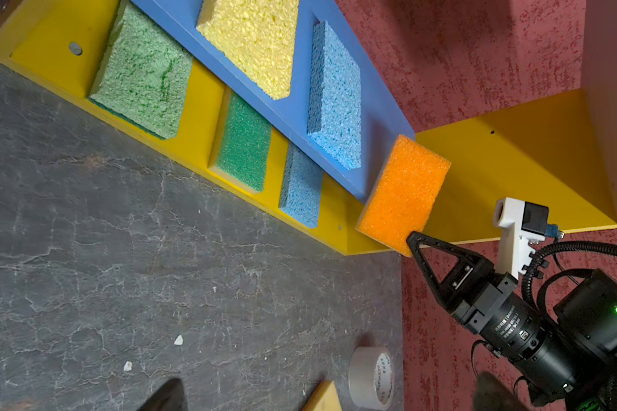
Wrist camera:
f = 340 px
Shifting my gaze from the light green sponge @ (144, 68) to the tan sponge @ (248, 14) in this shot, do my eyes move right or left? Right
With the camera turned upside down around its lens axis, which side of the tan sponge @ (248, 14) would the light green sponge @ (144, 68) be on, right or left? Right
